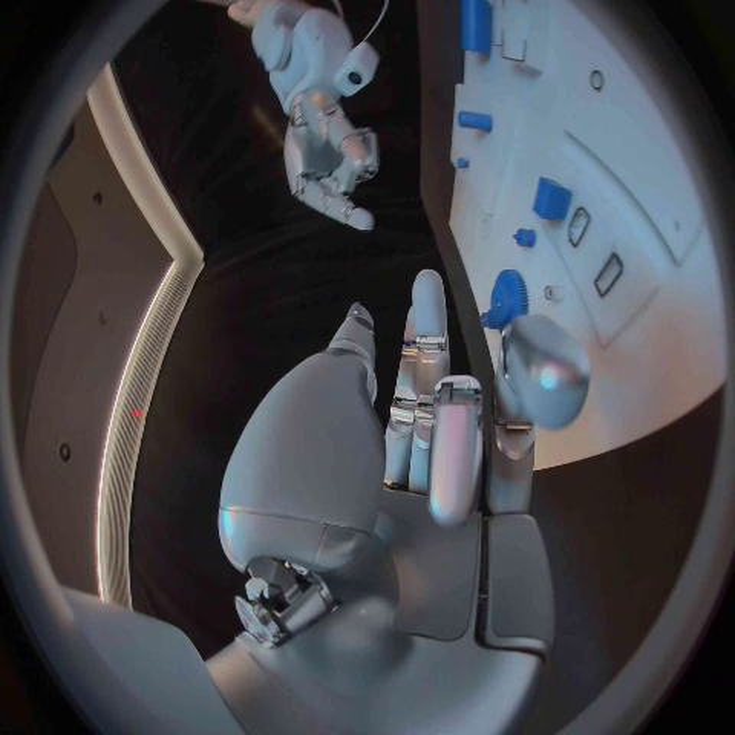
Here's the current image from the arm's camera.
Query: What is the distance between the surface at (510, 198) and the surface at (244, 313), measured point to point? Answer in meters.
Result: 1.123 m
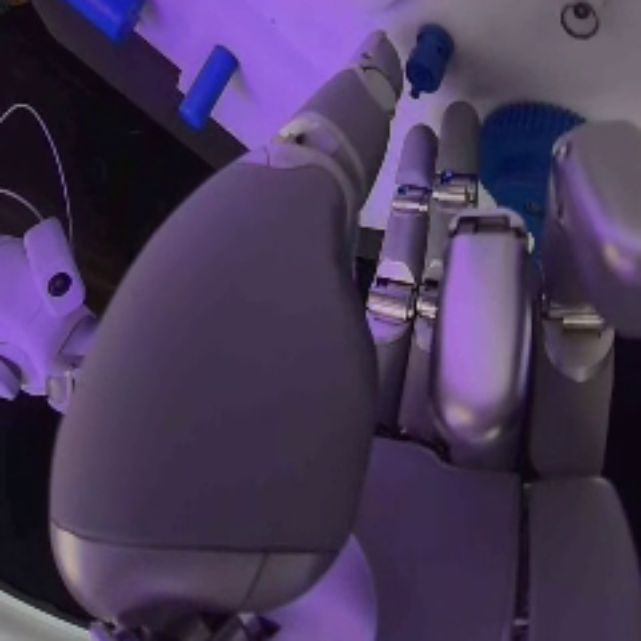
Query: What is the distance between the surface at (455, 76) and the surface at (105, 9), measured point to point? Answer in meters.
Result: 0.202 m
